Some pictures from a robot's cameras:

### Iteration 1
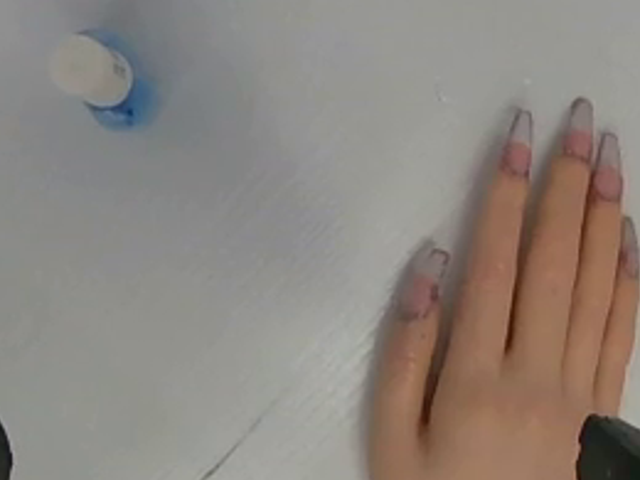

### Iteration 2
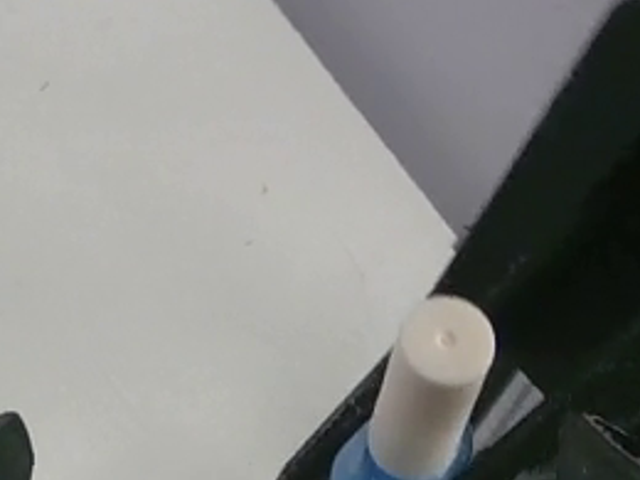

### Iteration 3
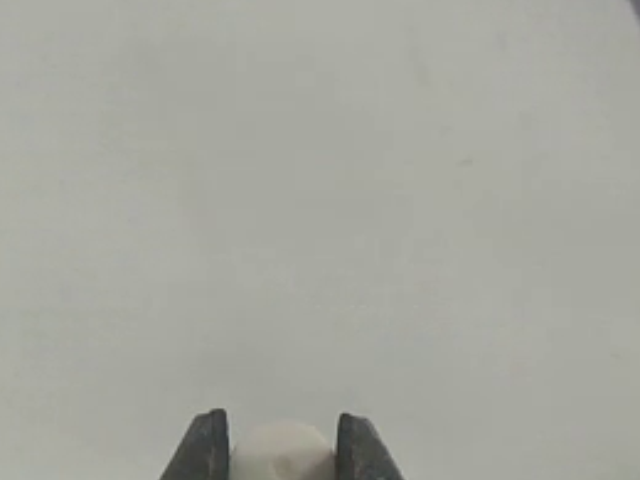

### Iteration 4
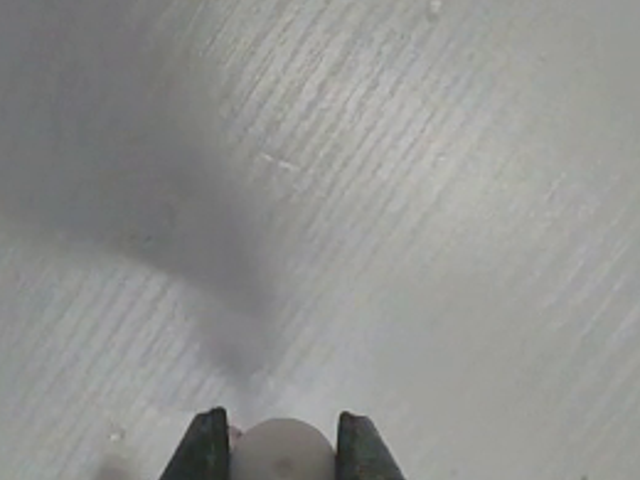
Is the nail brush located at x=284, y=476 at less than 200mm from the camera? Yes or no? yes
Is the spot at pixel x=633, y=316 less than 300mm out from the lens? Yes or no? yes
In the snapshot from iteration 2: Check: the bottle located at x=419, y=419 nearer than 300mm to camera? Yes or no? yes
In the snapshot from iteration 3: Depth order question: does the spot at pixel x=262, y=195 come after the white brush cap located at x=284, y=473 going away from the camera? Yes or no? yes
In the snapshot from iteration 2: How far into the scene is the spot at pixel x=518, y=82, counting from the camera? The spot at pixel x=518, y=82 has a depth from the camera of 834mm.
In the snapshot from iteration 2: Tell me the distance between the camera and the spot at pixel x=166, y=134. Looking through the camera, the spot at pixel x=166, y=134 is about 694mm away.
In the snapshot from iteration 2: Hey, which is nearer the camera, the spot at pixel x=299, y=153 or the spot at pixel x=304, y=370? When the spot at pixel x=299, y=153 and the spot at pixel x=304, y=370 are compared by distance to the camera, the closer is the spot at pixel x=304, y=370.
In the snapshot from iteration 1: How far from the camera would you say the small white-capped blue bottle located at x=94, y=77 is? The small white-capped blue bottle located at x=94, y=77 is at a depth of 267mm.
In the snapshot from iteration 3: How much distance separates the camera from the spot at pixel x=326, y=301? The camera sees the spot at pixel x=326, y=301 at a depth of 582mm.
